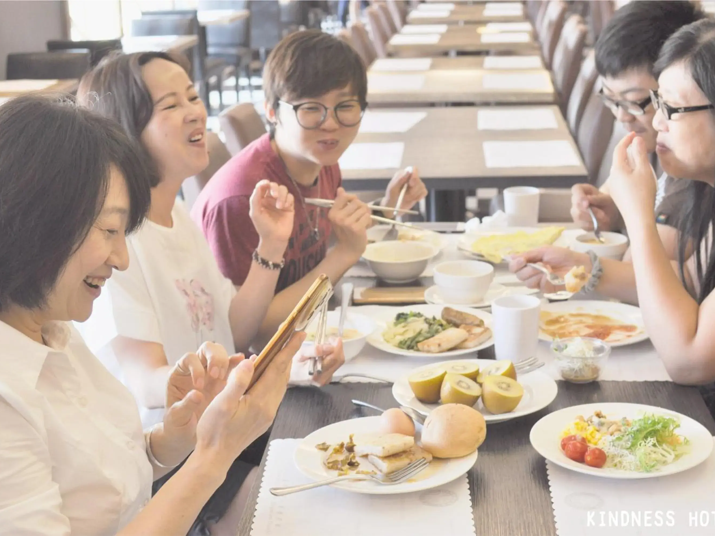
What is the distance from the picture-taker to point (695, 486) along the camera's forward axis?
3.72ft

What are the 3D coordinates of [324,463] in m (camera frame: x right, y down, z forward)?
(-0.04, 0.26, 1.19)

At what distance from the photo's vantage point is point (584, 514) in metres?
1.08

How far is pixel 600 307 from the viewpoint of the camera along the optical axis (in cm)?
179

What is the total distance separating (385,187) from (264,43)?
6.90 meters

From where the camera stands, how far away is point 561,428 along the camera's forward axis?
1.26 m

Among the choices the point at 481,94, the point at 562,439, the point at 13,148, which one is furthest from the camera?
the point at 481,94

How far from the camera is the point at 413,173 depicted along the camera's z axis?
8.30 ft

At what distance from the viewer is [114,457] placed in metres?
1.14

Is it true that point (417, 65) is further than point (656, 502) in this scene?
Yes

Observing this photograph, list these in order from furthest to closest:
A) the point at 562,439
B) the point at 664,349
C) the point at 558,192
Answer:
the point at 558,192, the point at 664,349, the point at 562,439

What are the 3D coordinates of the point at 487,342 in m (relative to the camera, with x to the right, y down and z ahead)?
(0.23, 0.13, 1.60)

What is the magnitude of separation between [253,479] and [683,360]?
0.78 m

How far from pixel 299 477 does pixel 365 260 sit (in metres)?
1.02

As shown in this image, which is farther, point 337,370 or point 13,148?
point 337,370

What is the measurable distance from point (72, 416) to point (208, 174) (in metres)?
1.52

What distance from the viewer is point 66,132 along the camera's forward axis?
3.38ft

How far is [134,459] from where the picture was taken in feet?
3.88

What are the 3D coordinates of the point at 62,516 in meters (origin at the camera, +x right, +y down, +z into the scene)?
(-0.33, 0.28, 1.00)

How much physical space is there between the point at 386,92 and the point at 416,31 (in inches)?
110

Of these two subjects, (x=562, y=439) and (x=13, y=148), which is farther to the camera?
(x=562, y=439)

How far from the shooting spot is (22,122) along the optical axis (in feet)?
3.32

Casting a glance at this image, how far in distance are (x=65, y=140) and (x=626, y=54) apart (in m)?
1.57
